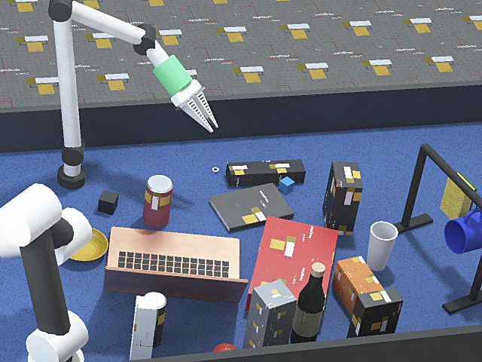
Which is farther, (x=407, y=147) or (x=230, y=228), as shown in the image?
(x=407, y=147)

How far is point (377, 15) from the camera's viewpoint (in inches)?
234.89

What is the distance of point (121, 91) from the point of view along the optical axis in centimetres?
541.1

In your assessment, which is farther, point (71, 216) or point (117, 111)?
point (117, 111)

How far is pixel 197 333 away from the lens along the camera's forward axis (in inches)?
140.66

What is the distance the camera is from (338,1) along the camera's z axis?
19.698 ft

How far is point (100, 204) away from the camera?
3.83 metres

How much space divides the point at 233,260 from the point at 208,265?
0.204 ft

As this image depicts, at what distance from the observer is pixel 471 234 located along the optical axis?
11.991 feet

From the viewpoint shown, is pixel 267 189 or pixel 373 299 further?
pixel 267 189

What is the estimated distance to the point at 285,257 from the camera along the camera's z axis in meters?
3.72

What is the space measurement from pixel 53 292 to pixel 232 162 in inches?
33.33

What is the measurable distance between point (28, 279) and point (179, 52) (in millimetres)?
2455

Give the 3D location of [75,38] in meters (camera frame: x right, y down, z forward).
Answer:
(-0.593, -0.512, 5.616)

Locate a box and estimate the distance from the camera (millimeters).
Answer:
(143, 327), 3381 millimeters

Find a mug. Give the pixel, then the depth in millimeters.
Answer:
(465, 232), 3648 millimeters

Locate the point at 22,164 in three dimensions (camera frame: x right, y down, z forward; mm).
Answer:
(-552, -41, 3944)

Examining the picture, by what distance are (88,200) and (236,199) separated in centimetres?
37.0

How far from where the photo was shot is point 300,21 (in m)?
5.87
